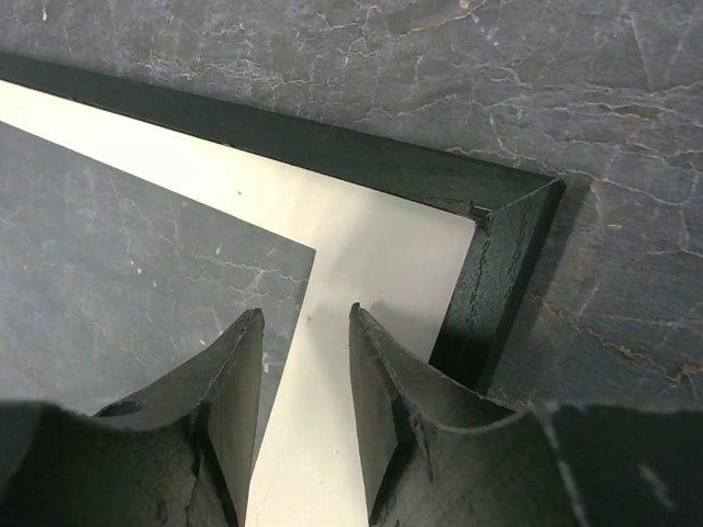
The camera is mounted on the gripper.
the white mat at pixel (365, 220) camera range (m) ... 0.158
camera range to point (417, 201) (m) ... 0.148
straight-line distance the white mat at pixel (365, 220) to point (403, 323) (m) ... 0.036
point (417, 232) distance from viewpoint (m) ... 0.148
